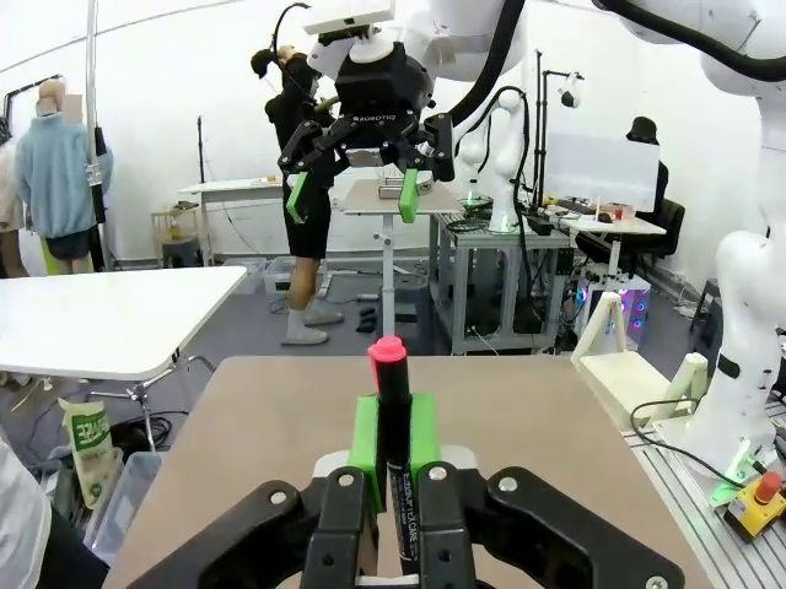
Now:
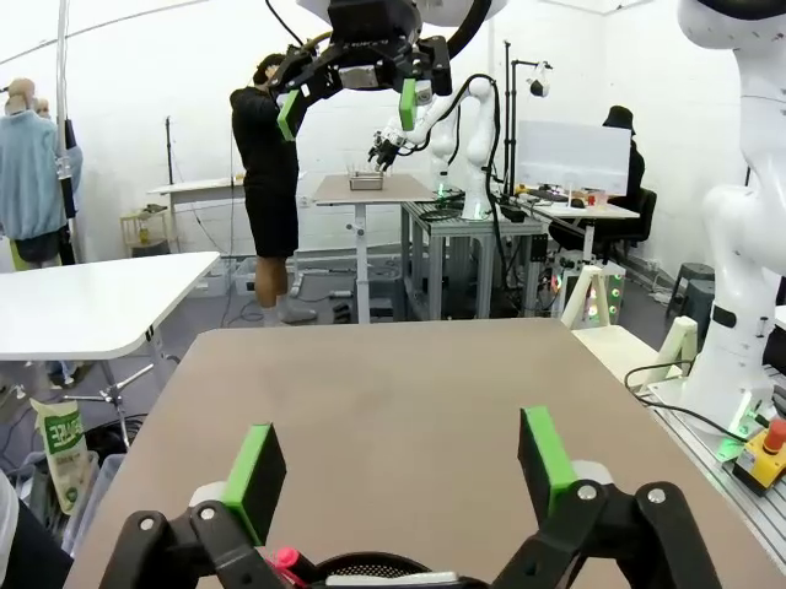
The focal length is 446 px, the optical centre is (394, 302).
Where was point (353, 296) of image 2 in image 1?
[379, 301]
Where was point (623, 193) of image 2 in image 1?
[650, 209]
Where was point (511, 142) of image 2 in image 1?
[541, 153]
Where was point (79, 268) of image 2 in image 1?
[108, 277]
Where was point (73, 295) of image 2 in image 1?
[102, 308]
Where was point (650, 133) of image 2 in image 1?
[675, 143]
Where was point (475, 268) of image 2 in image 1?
[502, 277]
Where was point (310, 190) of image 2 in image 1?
[341, 194]
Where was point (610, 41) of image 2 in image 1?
[643, 49]
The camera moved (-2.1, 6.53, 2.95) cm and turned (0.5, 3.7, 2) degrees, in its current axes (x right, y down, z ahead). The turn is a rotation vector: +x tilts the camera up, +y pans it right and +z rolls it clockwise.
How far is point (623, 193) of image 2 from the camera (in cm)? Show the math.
In image 1: (650, 209)
Lens distortion: too large to triangulate
Depth: about 229.2 cm
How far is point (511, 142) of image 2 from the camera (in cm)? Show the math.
In image 1: (541, 153)
Lens distortion: too large to triangulate
Depth: about 255.2 cm
